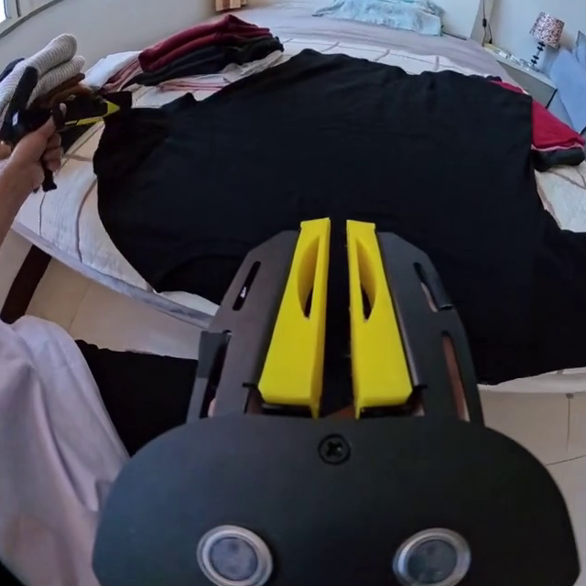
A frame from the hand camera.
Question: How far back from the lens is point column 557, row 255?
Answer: 22.2 cm.

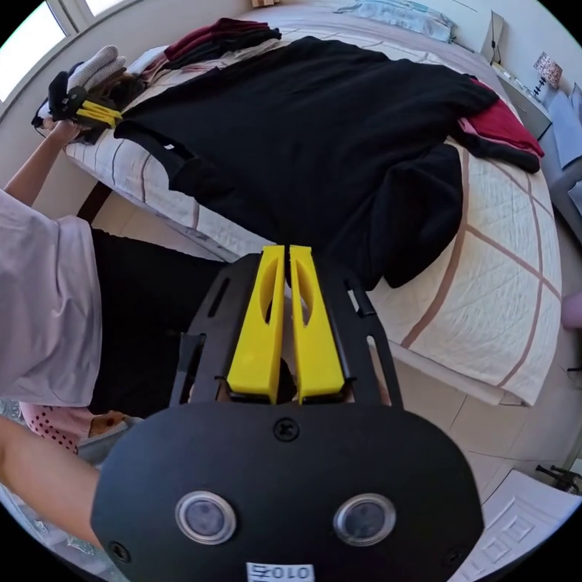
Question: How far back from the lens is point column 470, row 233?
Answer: 22.2 cm.

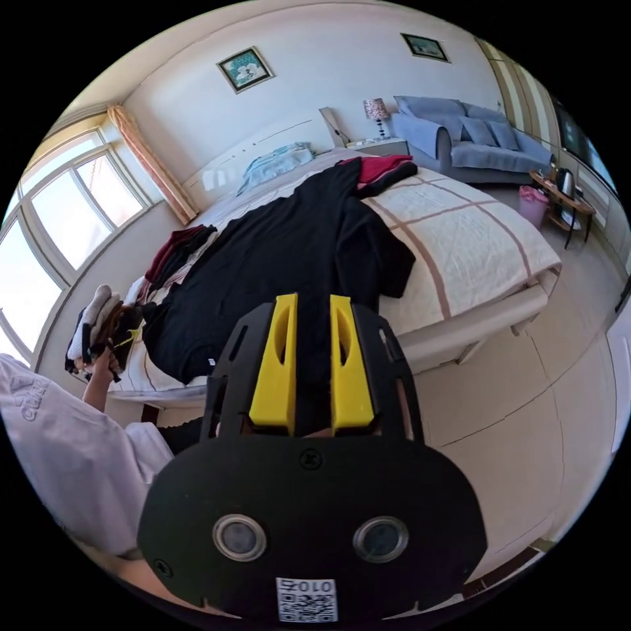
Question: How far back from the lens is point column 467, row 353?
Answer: 58.3 cm.

